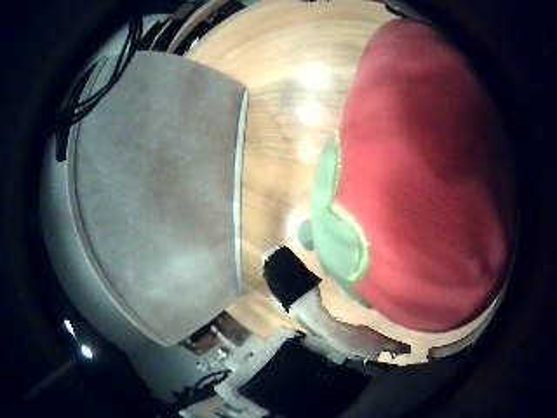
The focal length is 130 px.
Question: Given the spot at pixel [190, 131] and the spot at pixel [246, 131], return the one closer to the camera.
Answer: The spot at pixel [190, 131] is closer.

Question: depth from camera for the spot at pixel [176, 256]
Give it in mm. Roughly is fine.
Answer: The camera is 96mm from the spot at pixel [176, 256].

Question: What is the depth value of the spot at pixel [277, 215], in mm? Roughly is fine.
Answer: Its depth is about 125mm.

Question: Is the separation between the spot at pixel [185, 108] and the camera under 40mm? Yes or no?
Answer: no

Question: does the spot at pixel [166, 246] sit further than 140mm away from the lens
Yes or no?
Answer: no

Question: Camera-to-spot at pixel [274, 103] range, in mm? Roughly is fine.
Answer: 100mm, roughly.

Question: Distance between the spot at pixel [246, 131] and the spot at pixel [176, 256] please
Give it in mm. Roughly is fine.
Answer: My estimate is 140mm.

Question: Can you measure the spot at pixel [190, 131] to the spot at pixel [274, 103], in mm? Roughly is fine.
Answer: Close to 75mm.

